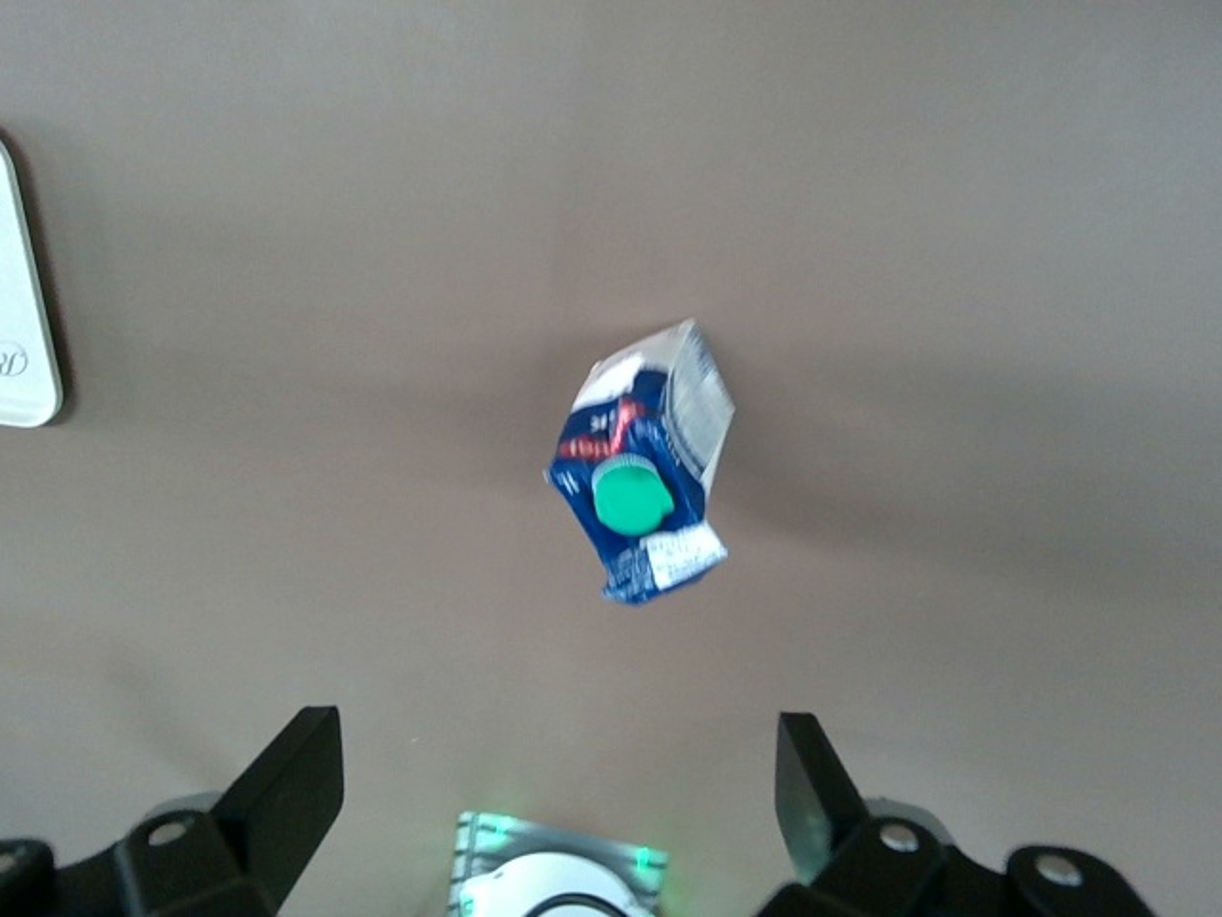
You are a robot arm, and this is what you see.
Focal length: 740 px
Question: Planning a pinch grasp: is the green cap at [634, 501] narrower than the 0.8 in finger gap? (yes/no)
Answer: No.

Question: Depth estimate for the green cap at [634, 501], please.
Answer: Estimated at 32.3 cm.

